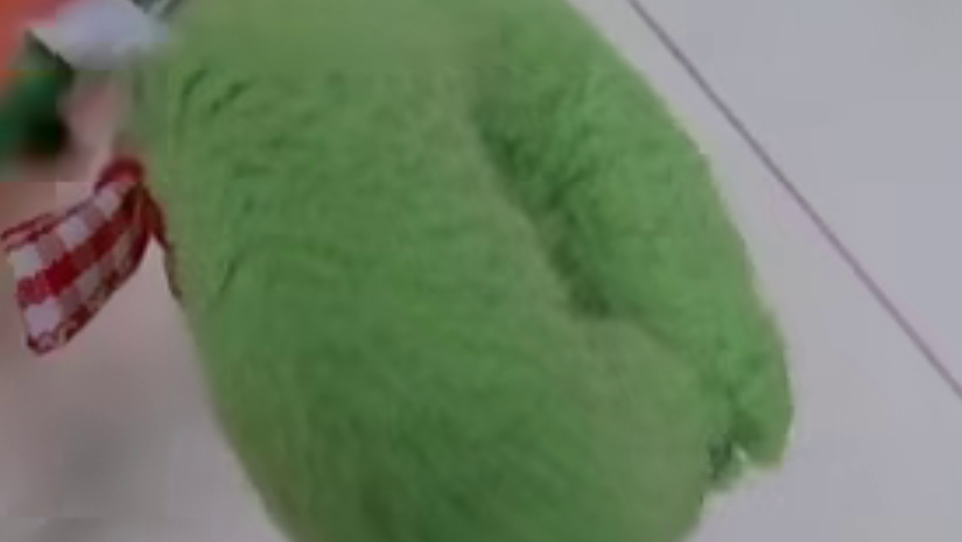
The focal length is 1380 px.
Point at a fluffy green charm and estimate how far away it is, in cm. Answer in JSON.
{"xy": [487, 340], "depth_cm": 8.1}
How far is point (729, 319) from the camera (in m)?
0.103
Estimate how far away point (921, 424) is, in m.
0.296
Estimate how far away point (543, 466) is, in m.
0.080
